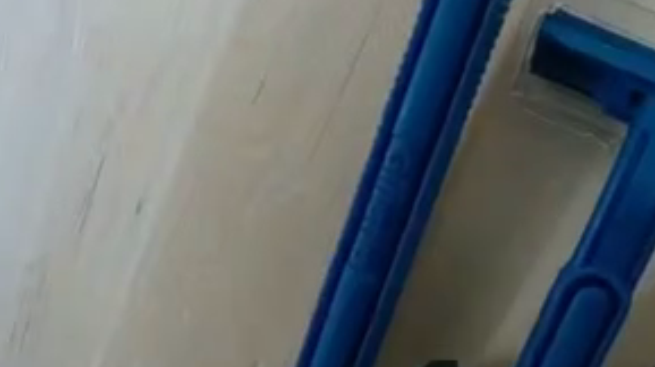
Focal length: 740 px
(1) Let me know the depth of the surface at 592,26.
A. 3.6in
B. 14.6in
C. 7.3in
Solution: A
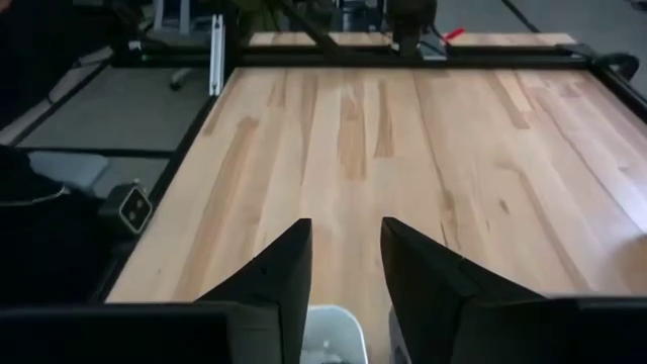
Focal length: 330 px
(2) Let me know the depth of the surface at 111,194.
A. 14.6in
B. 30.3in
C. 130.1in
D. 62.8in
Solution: A
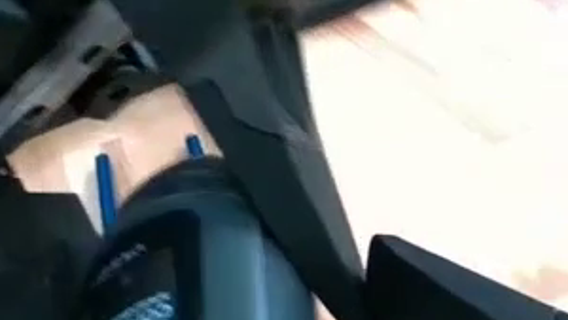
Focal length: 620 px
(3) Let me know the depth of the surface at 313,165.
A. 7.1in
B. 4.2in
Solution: B
